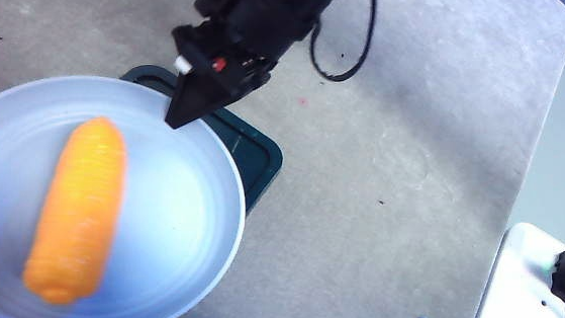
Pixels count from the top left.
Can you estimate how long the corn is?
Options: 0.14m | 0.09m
0.14m

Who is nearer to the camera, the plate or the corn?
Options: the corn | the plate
the corn

